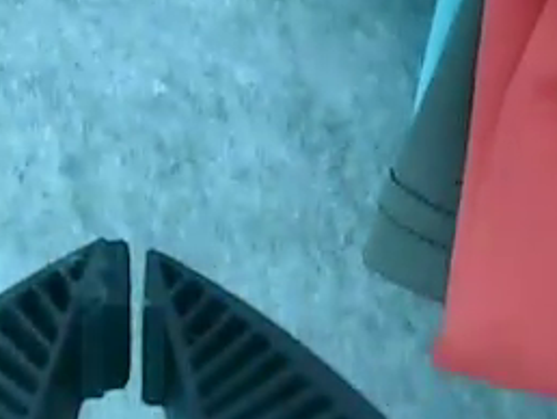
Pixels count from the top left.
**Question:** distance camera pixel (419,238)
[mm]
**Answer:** About 196 mm from the camera.

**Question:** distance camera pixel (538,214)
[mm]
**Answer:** About 133 mm from the camera.

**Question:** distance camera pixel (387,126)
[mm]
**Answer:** About 232 mm from the camera.

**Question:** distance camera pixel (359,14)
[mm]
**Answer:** About 229 mm from the camera.

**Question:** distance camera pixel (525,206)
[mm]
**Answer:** About 134 mm from the camera.

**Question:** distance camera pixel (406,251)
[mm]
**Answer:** About 197 mm from the camera.

